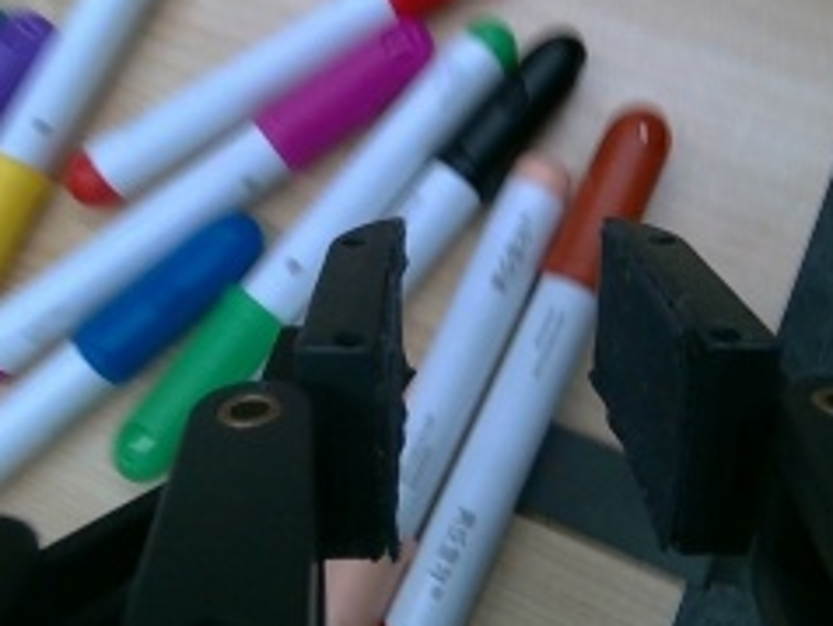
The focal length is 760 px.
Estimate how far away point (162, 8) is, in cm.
20.9
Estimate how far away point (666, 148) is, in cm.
18.1
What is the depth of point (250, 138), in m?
0.18
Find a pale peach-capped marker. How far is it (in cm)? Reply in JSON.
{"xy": [484, 316], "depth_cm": 17.0}
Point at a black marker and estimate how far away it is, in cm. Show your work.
Position in the image: (491, 138)
Edge pixels: (459, 133), (504, 172)
Size in the image = sqrt((504 - 459)^2 + (172 - 133)^2) = 60 px
Actual size: about 1.4 cm
Distance from the camera = focal length * actual size / size in the image = 760 * 1.4 / 60 = 17.7 cm
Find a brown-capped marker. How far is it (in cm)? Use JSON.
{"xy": [551, 333], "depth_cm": 16.8}
